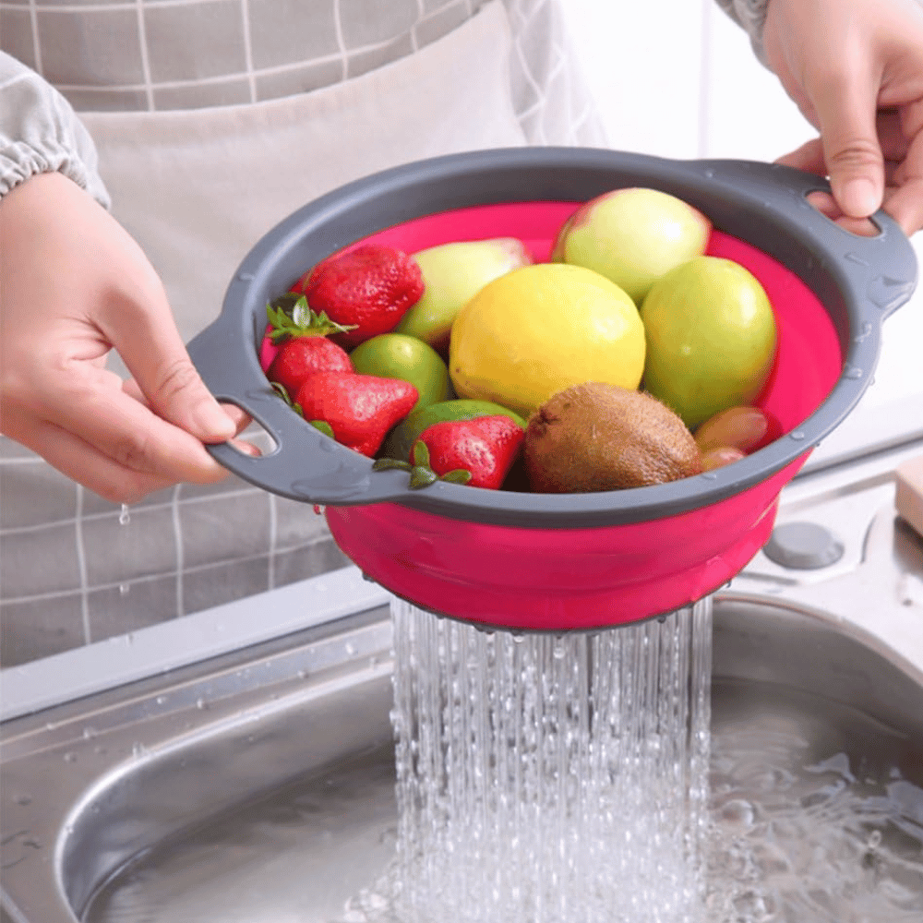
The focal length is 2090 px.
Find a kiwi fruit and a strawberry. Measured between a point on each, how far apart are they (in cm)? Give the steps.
Kiwi fruit: pixel (605, 442), depth ≈ 73.9 cm
Strawberry: pixel (463, 451), depth ≈ 74.5 cm
Gap in the image plane ≈ 5.0 cm
Depth gap = 74.5 − 73.9 = 0.6 cm
Distance = √(gap in the image plane² + depth gap²) = √(5.0² + 0.6²) = 5.0 cm
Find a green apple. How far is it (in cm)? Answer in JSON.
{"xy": [707, 338], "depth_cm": 81.9}
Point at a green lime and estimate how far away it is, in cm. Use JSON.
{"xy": [432, 416], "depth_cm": 79.8}
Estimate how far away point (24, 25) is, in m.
1.017
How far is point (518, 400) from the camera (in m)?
0.817
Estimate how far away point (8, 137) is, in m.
0.842
